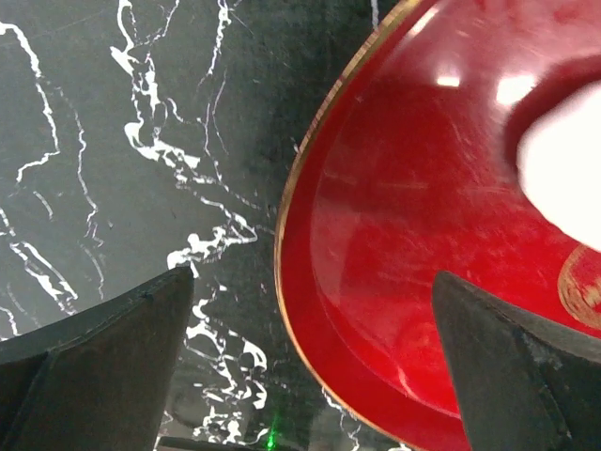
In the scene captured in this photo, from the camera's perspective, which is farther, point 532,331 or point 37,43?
point 37,43

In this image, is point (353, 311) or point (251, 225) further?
point (353, 311)

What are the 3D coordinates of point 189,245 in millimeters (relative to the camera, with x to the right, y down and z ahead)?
(-53, 10, 198)

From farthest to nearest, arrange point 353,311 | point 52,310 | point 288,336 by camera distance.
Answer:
point 52,310 → point 288,336 → point 353,311

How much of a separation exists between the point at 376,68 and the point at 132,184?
0.378 ft

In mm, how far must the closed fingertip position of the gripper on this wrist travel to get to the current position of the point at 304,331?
51

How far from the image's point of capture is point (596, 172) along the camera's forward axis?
12.2 centimetres

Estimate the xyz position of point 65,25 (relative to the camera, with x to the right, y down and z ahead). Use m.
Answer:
(-0.081, -0.068, 0.142)

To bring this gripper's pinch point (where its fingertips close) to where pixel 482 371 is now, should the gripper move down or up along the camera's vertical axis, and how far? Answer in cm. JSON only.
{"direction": "down", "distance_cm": 1.9}

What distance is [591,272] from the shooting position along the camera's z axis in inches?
6.33

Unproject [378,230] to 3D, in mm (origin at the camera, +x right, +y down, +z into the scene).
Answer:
(33, 2, 170)

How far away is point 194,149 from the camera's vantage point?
0.536ft

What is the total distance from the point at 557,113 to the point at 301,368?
19.5 cm

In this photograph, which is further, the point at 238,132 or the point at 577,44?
the point at 238,132

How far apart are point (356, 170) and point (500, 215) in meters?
0.059

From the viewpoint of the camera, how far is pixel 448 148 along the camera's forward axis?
142mm

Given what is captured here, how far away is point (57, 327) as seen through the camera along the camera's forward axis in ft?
0.301

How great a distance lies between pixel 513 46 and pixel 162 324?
0.134 meters

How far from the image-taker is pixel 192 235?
193 mm

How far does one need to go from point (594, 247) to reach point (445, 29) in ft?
0.304

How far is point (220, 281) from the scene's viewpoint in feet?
0.691

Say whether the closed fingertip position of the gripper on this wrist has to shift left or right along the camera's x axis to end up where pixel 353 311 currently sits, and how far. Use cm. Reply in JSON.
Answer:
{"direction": "right", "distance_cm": 2.3}

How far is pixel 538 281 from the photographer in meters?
0.169

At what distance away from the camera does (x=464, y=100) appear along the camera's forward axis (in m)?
0.131

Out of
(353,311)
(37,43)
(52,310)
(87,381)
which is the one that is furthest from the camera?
(52,310)

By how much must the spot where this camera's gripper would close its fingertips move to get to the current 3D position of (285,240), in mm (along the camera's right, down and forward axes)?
(-9, -14, 5)
